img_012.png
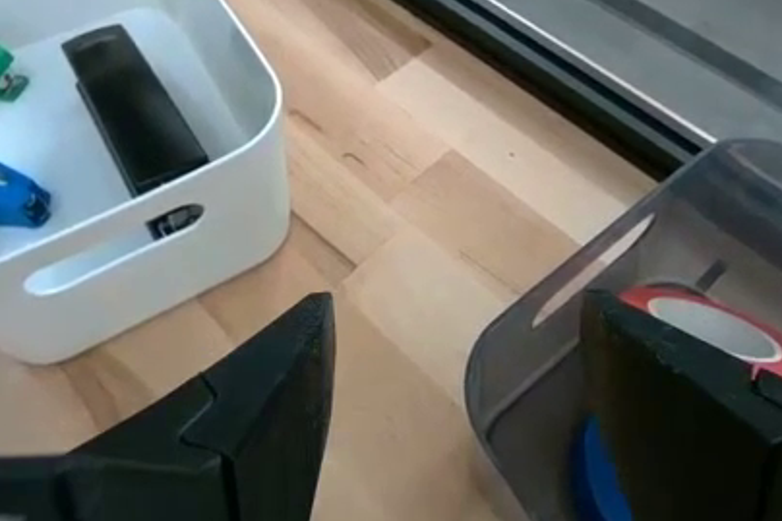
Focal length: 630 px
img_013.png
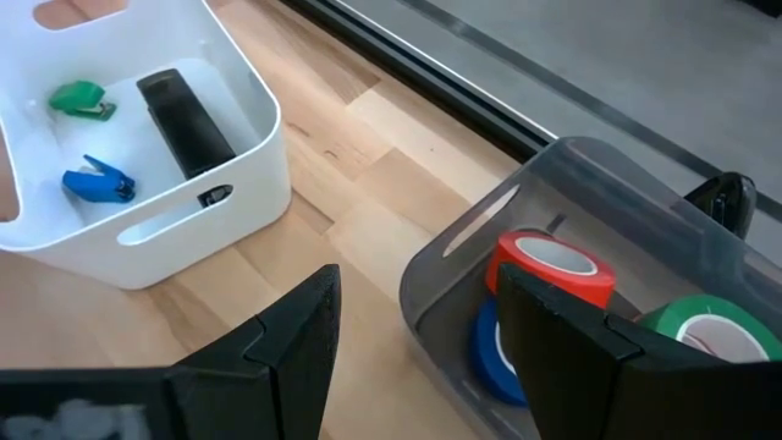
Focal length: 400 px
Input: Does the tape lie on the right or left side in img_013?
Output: right
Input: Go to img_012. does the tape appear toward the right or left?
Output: right
